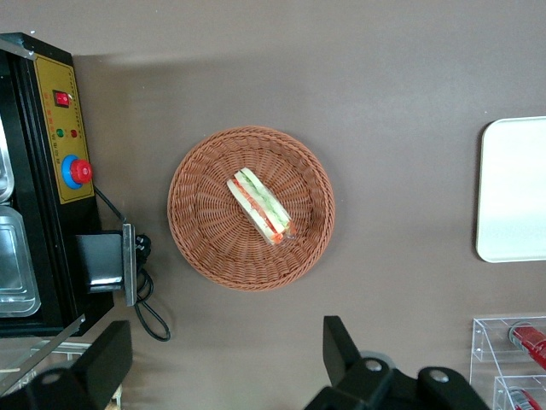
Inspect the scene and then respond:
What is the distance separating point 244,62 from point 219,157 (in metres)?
0.17

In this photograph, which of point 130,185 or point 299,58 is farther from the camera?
point 130,185

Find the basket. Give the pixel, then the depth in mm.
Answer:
(196, 248), 611 mm

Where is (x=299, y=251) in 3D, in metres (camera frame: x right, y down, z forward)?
(0.045, 0.078, 0.613)

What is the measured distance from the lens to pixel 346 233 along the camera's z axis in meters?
0.64

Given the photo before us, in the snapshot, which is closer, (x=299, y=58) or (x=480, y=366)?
(x=299, y=58)

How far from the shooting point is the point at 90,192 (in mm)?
615

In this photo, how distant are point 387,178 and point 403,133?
8.4 centimetres

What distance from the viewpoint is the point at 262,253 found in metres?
0.63

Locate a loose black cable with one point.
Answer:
[145, 304]

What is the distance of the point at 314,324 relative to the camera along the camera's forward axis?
676mm

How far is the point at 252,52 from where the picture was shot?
0.58m

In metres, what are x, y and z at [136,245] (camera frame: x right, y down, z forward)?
(-0.259, 0.067, 0.614)

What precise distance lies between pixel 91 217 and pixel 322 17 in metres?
0.55

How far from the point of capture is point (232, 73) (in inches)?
23.03

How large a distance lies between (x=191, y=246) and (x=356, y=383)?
539mm

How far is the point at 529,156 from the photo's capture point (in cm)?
59.1

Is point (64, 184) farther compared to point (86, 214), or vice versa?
point (86, 214)

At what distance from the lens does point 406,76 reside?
0.57 metres
